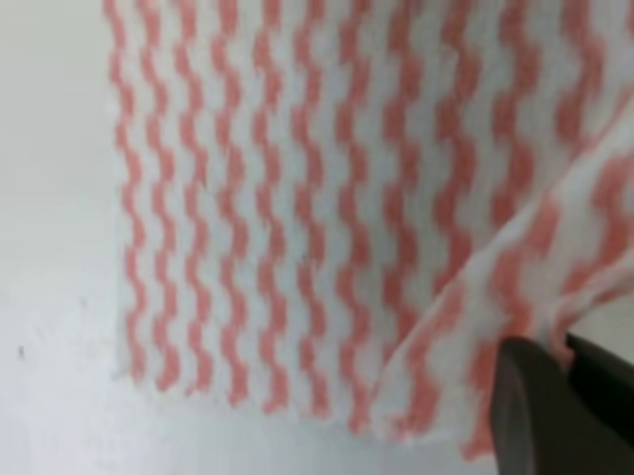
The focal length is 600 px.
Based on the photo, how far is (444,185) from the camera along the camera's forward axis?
0.509 feet

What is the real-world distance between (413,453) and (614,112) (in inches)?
4.02

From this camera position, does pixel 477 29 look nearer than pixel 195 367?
Yes

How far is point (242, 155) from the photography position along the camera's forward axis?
18.3 cm

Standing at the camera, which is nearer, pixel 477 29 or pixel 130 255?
pixel 477 29

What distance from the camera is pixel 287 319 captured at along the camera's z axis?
0.185m

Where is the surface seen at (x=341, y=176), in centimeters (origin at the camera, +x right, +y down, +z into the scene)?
(1.0, -2.2, 16.9)

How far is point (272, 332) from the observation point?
188 millimetres

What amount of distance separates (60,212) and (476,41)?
160 mm

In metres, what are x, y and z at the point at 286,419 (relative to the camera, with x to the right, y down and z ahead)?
(-0.006, 0.052, 0.193)

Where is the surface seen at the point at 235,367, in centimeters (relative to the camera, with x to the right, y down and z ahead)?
(-2.3, 3.7, 19.8)

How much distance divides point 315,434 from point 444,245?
0.075 meters

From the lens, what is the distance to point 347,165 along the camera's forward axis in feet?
0.549

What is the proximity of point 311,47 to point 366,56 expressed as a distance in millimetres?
16

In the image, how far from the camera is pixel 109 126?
8.10 inches

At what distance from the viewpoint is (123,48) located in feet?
0.640

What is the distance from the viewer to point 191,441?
21.5 centimetres

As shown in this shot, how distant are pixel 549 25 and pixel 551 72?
1.1cm

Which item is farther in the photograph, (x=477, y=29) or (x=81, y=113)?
(x=81, y=113)

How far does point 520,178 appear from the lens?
0.466ft

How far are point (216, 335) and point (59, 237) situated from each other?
7.9 cm
